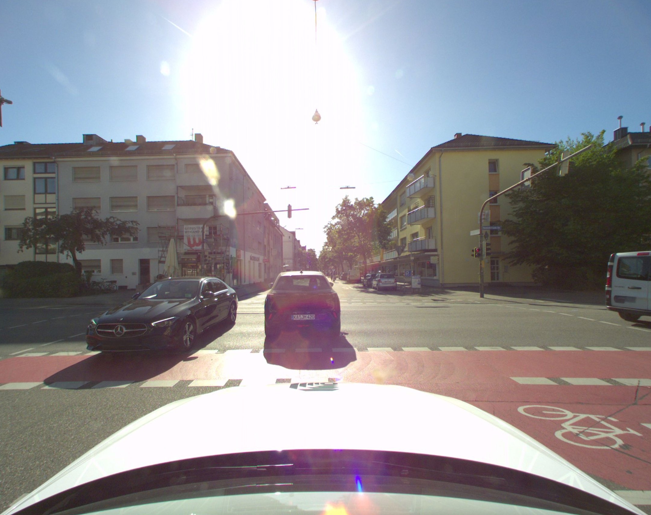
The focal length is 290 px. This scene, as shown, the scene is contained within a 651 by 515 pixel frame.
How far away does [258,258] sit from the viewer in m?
37.9

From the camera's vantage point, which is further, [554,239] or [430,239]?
[430,239]

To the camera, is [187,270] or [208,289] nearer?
[208,289]

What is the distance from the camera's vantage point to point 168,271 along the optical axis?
2134cm

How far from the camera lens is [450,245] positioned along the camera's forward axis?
1049 inches

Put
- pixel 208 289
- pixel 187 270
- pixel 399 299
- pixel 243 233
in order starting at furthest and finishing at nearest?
pixel 243 233 → pixel 187 270 → pixel 399 299 → pixel 208 289

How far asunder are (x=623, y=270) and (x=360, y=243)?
91.3 feet

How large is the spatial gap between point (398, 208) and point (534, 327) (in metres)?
33.1

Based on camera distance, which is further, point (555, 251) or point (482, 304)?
point (555, 251)

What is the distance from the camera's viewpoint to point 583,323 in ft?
27.0

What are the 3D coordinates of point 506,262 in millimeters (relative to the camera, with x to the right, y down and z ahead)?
(15707, 493, 26659)

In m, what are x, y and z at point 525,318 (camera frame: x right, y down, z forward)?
(5.90, 1.79, 9.04)

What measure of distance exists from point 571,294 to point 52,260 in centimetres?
4020

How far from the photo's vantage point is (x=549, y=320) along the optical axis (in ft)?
28.3

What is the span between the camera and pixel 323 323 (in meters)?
6.51

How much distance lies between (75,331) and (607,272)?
14.9m

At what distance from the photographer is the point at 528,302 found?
577 inches

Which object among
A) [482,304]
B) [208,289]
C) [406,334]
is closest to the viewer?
[406,334]

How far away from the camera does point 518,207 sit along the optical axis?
26.9m

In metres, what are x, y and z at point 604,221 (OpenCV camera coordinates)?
(18.90, -2.37, 21.34)

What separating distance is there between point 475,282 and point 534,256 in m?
6.39

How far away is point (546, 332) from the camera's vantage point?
7053 mm

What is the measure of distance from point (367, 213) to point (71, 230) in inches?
1047
